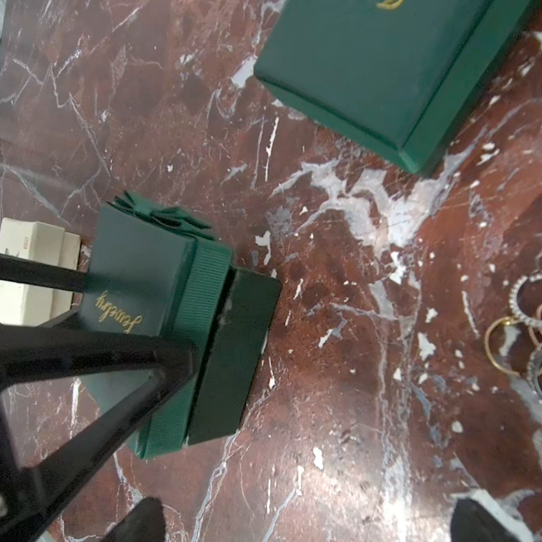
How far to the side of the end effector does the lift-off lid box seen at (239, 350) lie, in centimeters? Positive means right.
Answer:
-3.3
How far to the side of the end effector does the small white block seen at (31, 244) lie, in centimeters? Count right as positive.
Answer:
-22.1
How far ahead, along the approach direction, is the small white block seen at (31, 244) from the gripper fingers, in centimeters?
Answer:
21.0
